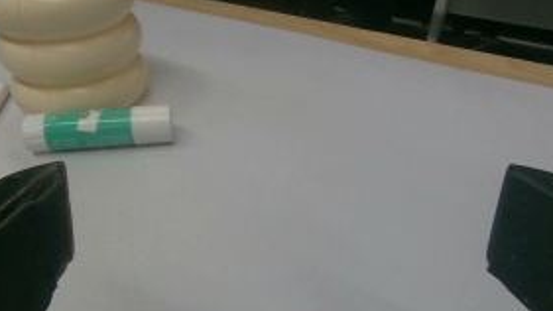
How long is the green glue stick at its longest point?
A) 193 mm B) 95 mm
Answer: B) 95 mm
